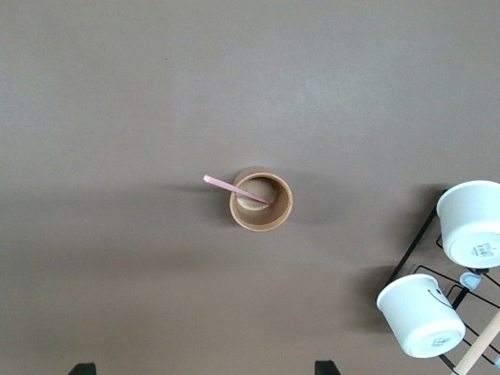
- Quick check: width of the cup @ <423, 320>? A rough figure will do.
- 8cm
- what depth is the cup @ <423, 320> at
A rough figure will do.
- 49cm
